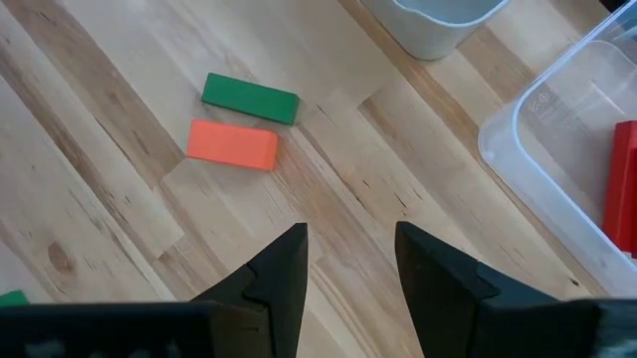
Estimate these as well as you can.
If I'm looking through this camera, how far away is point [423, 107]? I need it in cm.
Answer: 25.5 centimetres or so.
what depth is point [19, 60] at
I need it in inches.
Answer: The camera is 11.5 inches from point [19, 60].
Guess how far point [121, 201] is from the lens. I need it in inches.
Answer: I'd estimate 11.2 inches.
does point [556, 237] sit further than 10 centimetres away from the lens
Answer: Yes.
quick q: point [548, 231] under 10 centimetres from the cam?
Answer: No.
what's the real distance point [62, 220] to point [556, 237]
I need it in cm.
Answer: Close to 42.0 centimetres.
